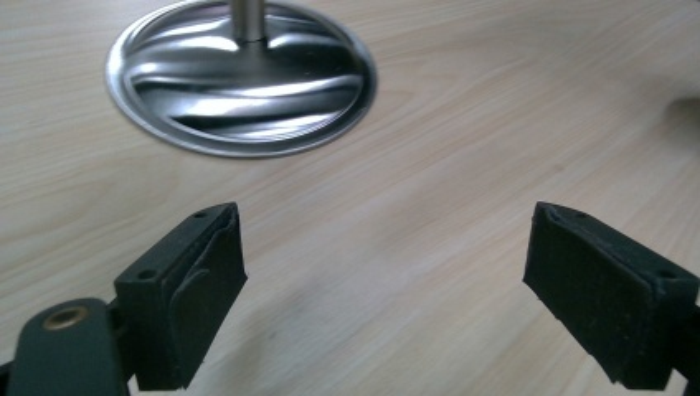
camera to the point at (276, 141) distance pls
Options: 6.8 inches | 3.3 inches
6.8 inches

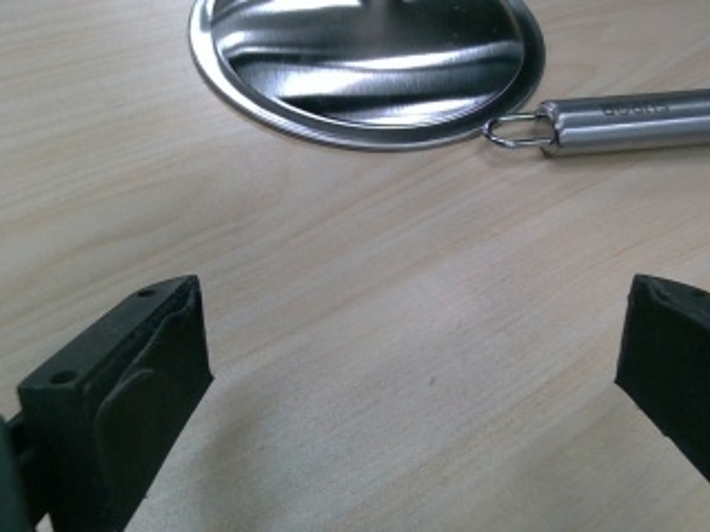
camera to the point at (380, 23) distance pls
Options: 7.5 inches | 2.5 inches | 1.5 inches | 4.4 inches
7.5 inches

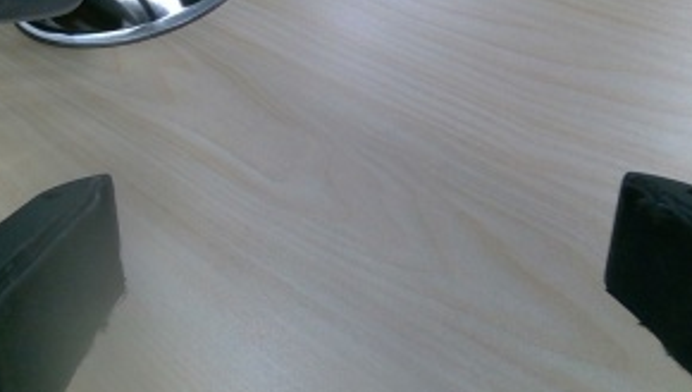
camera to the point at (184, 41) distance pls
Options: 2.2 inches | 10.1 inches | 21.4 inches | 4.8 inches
10.1 inches

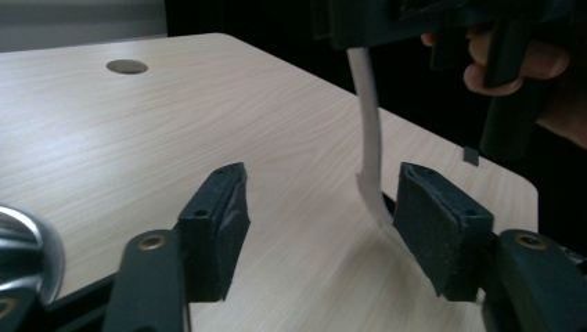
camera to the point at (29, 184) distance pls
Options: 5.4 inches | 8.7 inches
8.7 inches

